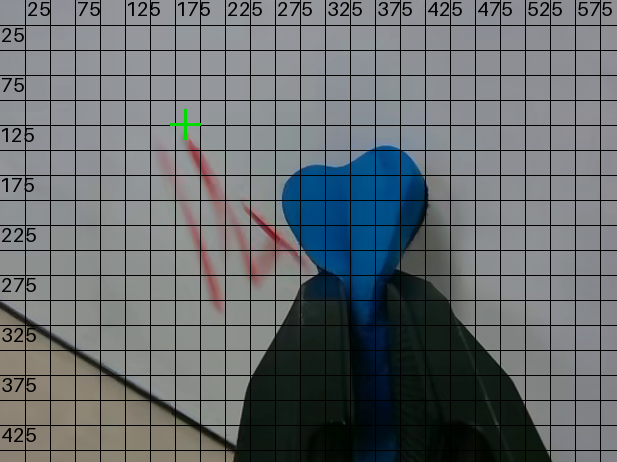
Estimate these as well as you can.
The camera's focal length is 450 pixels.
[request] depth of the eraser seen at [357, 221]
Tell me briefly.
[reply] Estimated at 9.5 cm.
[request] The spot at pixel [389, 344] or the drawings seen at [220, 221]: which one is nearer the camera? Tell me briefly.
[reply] The spot at pixel [389, 344].
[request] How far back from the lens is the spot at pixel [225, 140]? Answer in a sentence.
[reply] It's 13.4 cm away.
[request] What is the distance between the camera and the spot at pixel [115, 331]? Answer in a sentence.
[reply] It's about 18.7 cm away.
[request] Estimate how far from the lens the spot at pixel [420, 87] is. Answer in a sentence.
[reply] The camera is 10.8 cm from the spot at pixel [420, 87].
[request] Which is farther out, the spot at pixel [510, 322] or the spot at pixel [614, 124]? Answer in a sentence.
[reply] It's the spot at pixel [510, 322].
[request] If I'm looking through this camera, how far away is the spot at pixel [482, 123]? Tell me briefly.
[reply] 10.5 cm, roughly.
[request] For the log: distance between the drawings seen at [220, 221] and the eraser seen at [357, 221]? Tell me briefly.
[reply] Roughly 6.4 cm in a straight line.
